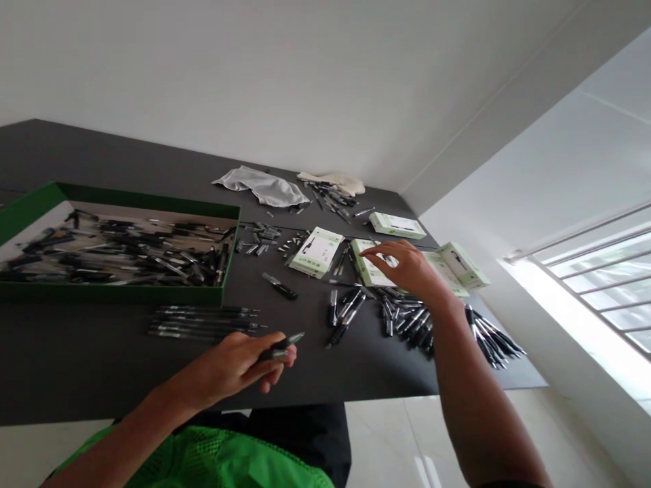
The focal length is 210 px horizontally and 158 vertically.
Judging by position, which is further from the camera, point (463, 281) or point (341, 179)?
point (341, 179)

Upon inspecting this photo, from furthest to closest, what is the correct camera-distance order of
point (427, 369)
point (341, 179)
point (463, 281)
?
point (341, 179) → point (463, 281) → point (427, 369)

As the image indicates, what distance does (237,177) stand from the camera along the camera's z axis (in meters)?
0.60

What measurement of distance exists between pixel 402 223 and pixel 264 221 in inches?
15.89

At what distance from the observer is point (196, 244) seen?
38.3cm

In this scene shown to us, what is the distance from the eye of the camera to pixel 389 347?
1.186 ft

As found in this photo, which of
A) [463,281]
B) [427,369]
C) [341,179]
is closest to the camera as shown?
[427,369]

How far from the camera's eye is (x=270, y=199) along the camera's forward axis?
55.5 centimetres

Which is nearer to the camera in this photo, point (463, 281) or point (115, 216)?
point (115, 216)

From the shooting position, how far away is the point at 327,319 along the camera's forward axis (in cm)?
35.5

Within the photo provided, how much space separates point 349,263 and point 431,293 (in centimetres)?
20.5

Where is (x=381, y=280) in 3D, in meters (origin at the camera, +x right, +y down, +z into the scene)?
(0.114, 0.099, 0.446)

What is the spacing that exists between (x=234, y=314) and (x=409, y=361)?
0.30 m

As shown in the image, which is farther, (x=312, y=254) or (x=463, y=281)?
(x=463, y=281)

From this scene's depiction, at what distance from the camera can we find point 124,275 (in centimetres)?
29.0

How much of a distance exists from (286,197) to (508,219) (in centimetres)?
118.8

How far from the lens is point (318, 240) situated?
0.48 metres

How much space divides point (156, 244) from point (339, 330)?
37.2 cm

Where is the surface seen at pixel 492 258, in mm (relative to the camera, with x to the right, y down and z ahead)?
(1189, 137, 1626)

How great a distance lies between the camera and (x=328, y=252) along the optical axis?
0.46 meters

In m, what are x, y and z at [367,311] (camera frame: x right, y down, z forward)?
(0.076, 0.164, 0.395)

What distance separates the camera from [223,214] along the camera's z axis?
1.280ft

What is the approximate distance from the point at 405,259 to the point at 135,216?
510 mm
